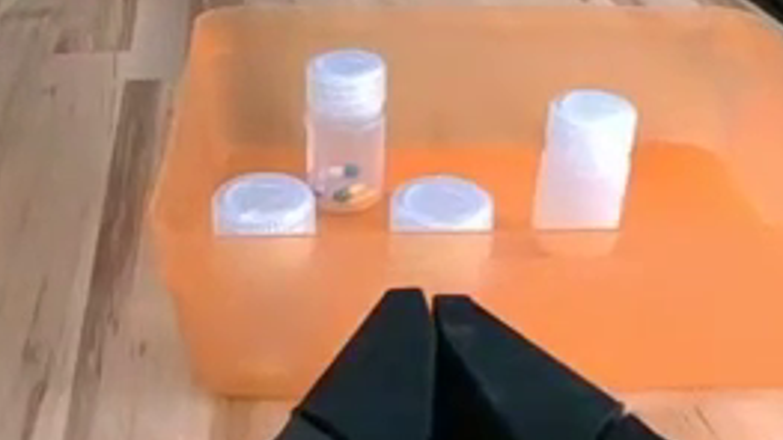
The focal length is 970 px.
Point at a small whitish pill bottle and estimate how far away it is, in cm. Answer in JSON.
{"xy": [349, 69], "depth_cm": 37.4}
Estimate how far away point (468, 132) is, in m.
0.458
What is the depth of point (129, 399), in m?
0.313
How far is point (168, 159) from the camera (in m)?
0.318
